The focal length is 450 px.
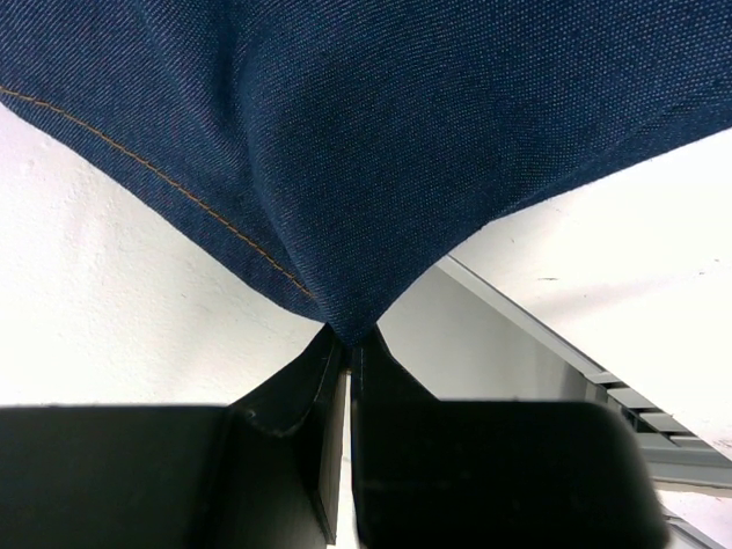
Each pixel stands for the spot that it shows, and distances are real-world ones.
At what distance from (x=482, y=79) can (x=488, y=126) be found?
11 millimetres

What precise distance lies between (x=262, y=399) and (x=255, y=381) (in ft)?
0.583

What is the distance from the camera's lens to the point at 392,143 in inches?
4.19

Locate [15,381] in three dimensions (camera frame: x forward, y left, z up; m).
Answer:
(0.209, 0.164, -0.050)

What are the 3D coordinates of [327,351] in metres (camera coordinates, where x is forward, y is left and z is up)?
(0.110, 0.010, -0.019)

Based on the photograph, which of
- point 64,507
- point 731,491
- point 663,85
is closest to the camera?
point 64,507

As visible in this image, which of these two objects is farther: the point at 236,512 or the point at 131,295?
the point at 131,295

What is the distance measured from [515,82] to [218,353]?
0.205 metres

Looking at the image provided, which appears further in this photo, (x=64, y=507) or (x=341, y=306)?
(x=341, y=306)

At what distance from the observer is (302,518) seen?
0.208 ft

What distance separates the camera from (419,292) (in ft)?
0.980

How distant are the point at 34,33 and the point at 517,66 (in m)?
0.109

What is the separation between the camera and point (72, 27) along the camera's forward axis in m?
0.103

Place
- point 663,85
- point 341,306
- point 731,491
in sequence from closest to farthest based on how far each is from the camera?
point 663,85, point 341,306, point 731,491

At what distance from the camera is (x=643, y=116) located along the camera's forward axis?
89 mm

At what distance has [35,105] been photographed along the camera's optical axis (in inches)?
4.51

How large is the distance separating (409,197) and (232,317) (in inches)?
6.46

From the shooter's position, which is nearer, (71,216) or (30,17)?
(30,17)

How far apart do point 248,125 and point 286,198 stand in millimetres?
20

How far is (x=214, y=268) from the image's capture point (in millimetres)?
244

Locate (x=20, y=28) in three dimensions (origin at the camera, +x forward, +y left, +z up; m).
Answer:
(0.104, 0.080, 0.057)

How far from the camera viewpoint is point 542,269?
6.03 inches

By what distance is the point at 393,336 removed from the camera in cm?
28.7
